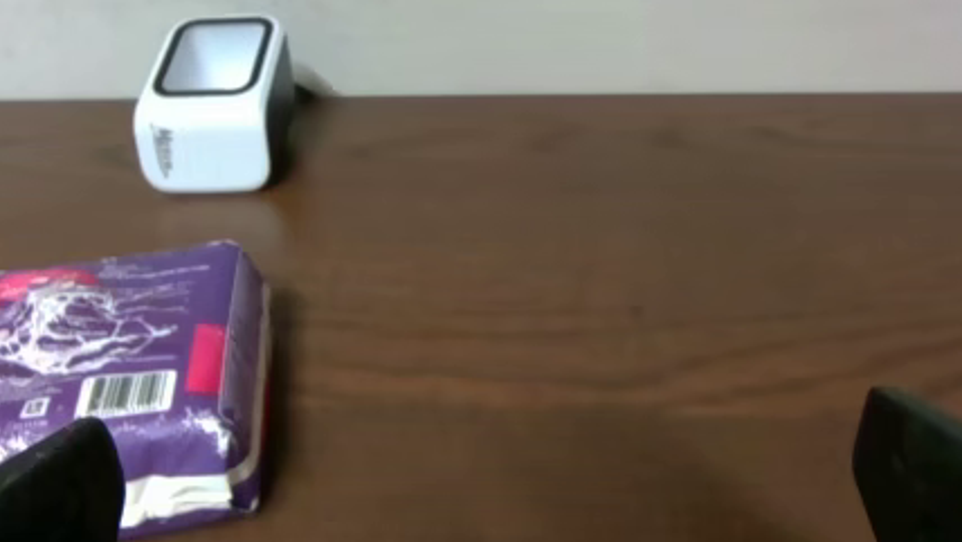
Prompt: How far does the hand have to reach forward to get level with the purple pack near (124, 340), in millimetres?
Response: Approx. 160 mm

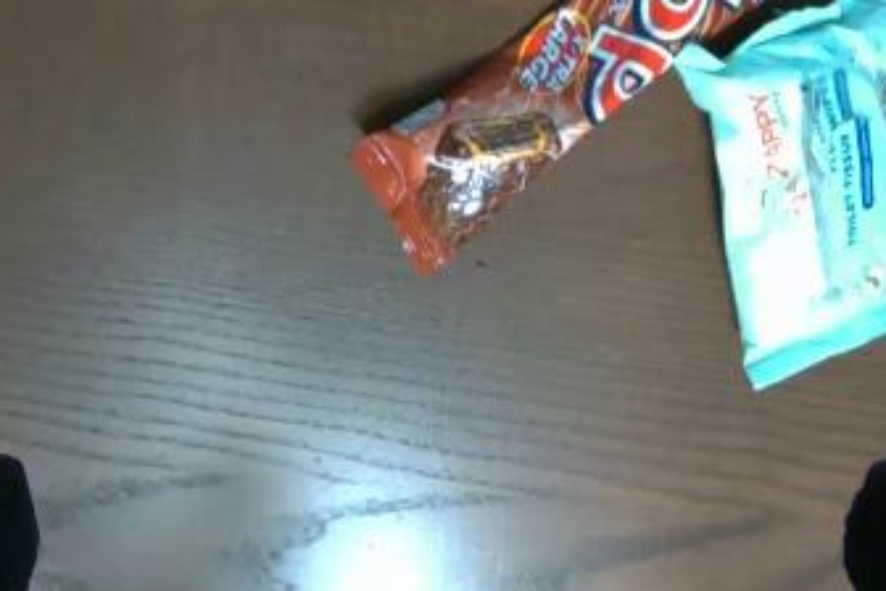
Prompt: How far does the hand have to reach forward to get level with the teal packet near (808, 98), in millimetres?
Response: Approx. 196 mm

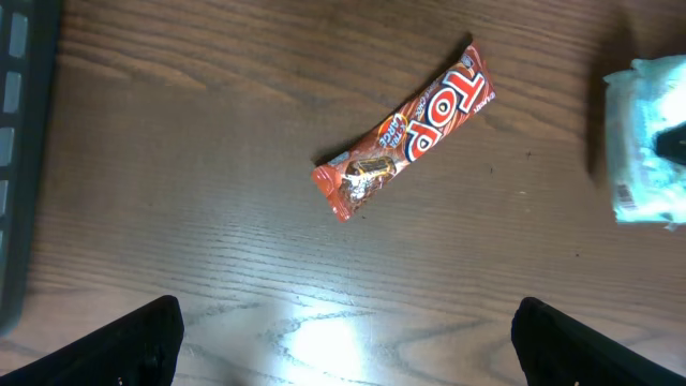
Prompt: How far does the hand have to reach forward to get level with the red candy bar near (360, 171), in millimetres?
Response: Approx. 190 mm

